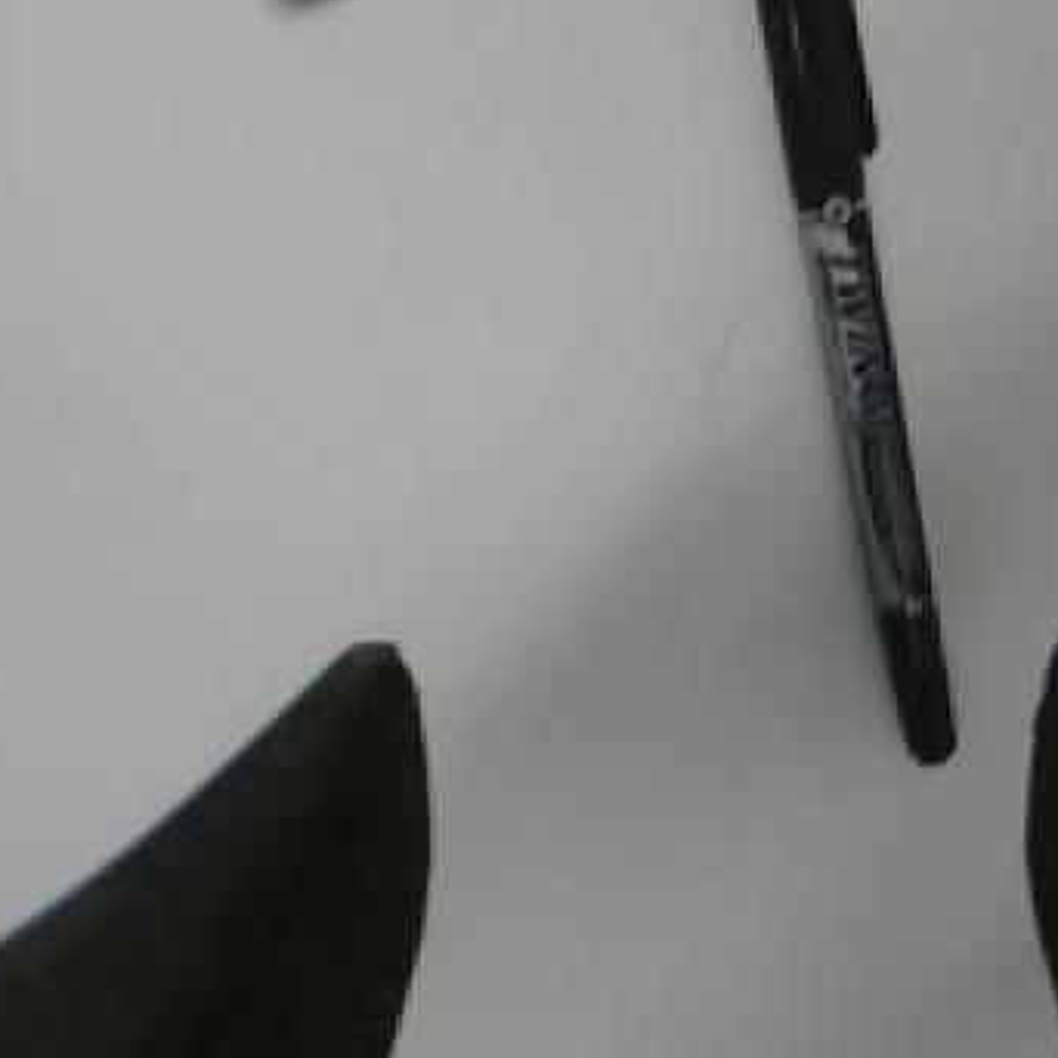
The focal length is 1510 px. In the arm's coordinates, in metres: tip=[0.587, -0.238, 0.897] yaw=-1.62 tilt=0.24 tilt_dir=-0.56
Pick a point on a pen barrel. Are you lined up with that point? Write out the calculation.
Pen barrel: at (842, 261)
Going straight down, the gripper lands at: (637, 435)
Offset right in the image ~ 0.031 m
Offset up in the image ~ 0.028 m
Image right, in the arm's axes = (cos(yaw), sin(yaw)) = (cos(-1.62), sin(-1.62)) = (-0.049, -0.999)
Image up, in the arm's axes = (-sin(yaw), cos(yaw)) = (0.999, -0.049)
Move = offset right * image right + offset up * image up = 0.031 * (-0.049, -0.999) + 0.028 * (0.999, -0.049) = (0.026, -0.032) m
Goal = tip + move = (0.587, -0.238) + (0.026, -0.032) = (0.613, -0.270) m
Distance to move = sqrt(0.026**2 + (-0.032)**2) = 0.041 m
Lined up (within 0.02 m)? 0.041 >= 0.02, so no
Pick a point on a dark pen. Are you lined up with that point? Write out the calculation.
Dark pen: at (821, 85)
Going straight down, the gripper lands at: (637, 435)
Offset right in the image ~ 0.027 m
Offset up in the image ~ 0.053 m
Image right, in the arm's axes = (cos(yaw), sin(yaw)) = (cos(-1.62), sin(-1.62)) = (-0.049, -0.999)
Image up, in the arm's axes = (-sin(yaw), cos(yaw)) = (0.999, -0.049)
Move = offset right * image right + offset up * image up = 0.027 * (-0.049, -0.999) + 0.053 * (0.999, -0.049) = (0.052, -0.030) m
Goal = tip + move = (0.587, -0.238) + (0.052, -0.030) = (0.639, -0.268) m
Distance to move = sqrt(0.052**2 + (-0.030)**2) = 0.060 m
Lined up (within 0.02 m)? 0.060 >= 0.02, so no
